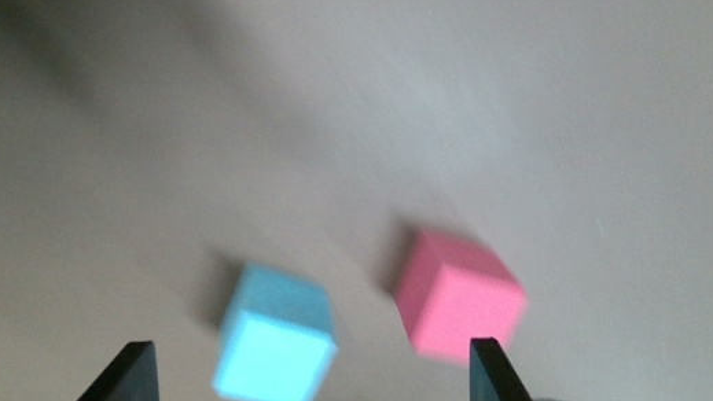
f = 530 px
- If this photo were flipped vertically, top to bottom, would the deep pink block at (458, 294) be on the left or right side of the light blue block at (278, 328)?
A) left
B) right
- B
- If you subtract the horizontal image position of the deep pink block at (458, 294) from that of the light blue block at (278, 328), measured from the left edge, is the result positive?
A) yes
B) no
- B
